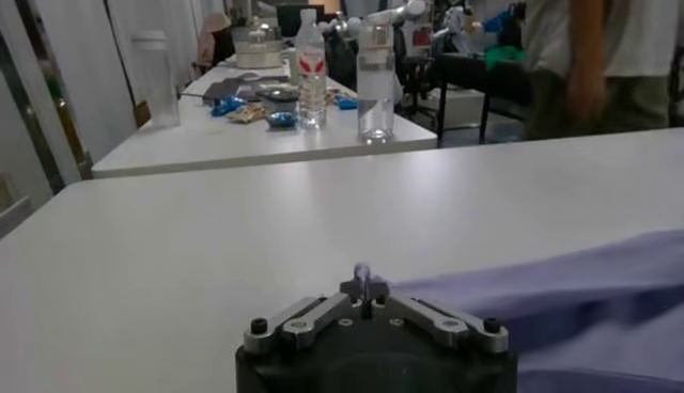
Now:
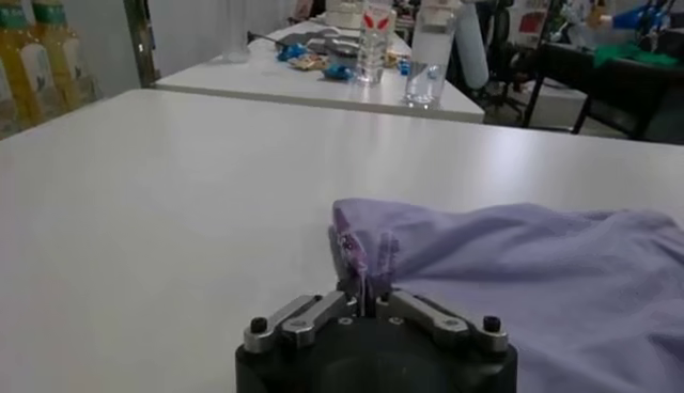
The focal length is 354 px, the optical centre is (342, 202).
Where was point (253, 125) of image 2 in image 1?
[230, 199]
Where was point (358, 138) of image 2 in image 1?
[342, 190]
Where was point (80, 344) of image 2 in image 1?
out of view
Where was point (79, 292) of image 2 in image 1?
out of view
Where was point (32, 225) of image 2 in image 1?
out of view
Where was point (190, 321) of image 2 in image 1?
out of view
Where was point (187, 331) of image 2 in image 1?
out of view
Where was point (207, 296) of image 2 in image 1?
out of view
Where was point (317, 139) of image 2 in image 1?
[304, 200]
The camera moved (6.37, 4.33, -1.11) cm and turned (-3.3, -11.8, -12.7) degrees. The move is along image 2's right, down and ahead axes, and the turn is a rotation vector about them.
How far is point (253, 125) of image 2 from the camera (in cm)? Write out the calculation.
Same point in image 1: (230, 199)
Lens distortion: small
Corrected for the turn = (230, 199) rotated by (3.3, 11.8, 12.7) degrees = (311, 163)
Parallax in x = 311 - 253 = 58 px
Pixels from centre = 311 - 342 = -31 px
Depth = (focal length · move right - pixels from centre · move ahead) / parallax = (354 · 6.37 - (-31) · (-1.11)) / 58 = (2254.98 - 34.41) / 58 = 2220.57 / 58 = 38.3 cm
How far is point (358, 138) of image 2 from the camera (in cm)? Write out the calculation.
Same point in image 1: (342, 190)
Lens distortion: small
Corrected for the turn = (342, 190) rotated by (3.3, 11.8, 12.7) degrees = (421, 178)
Parallax in x = 421 - 358 = 63 px
Pixels from centre = 421 - 342 = 79 px
Depth = (focal length · move right - pixels from centre · move ahead) / parallax = (354 · 6.37 - 79 · (-1.11)) / 63 = (2254.98 - (-87.69)) / 63 = 2342.67 / 63 = 37.2 cm
